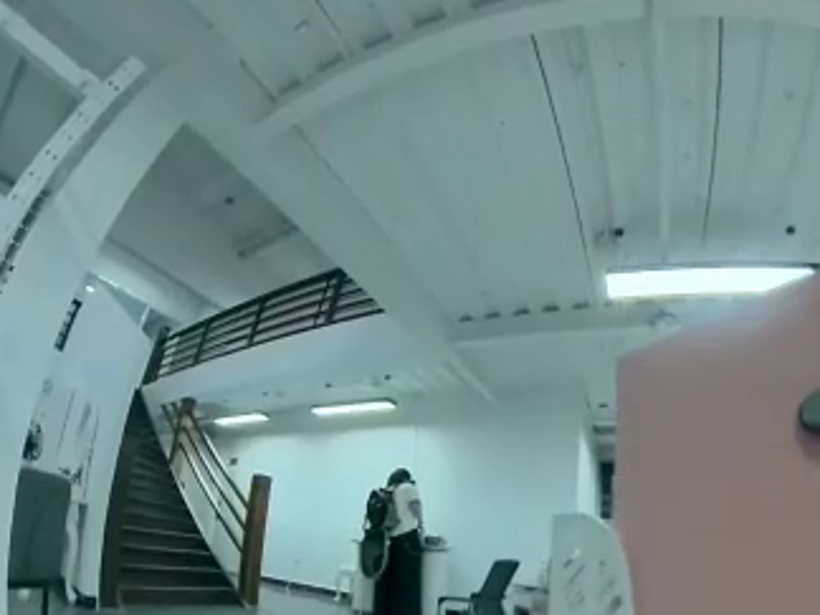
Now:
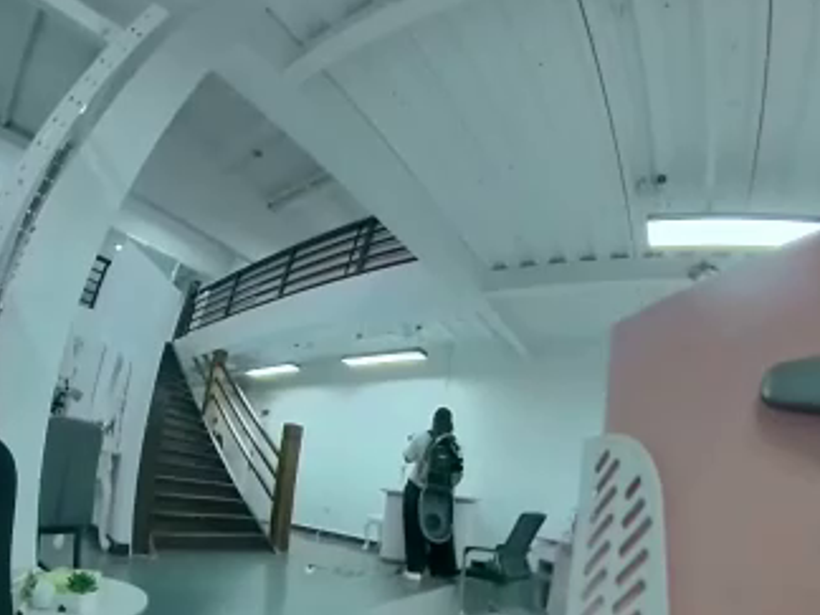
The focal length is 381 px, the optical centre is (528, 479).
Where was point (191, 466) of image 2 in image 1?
[158, 517]
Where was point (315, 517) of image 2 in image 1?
[285, 569]
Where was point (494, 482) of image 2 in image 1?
[465, 530]
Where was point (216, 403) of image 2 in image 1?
[183, 452]
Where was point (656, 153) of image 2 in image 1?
[613, 207]
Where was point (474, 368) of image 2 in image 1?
[442, 417]
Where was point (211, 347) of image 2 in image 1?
[179, 395]
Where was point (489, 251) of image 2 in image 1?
[455, 304]
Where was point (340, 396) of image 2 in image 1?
[309, 445]
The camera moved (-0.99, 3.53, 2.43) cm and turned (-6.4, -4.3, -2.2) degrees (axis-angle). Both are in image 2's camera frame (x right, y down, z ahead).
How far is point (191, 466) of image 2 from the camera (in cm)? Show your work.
Same point in image 1: (158, 517)
Lens distortion: too large to triangulate
Depth ≈ 335.1 cm
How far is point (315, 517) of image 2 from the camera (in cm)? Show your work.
Same point in image 1: (285, 569)
Lens distortion: too large to triangulate
Depth ≈ 442.7 cm
